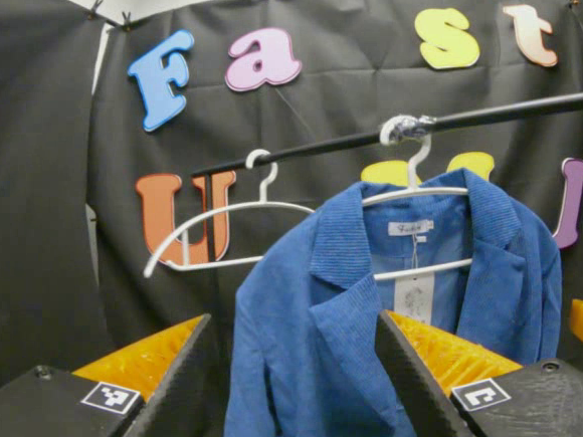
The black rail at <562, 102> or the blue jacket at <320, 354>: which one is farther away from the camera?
The blue jacket
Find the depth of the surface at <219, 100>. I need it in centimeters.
About 81.8 cm
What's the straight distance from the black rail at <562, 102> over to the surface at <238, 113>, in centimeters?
About 76.6 cm
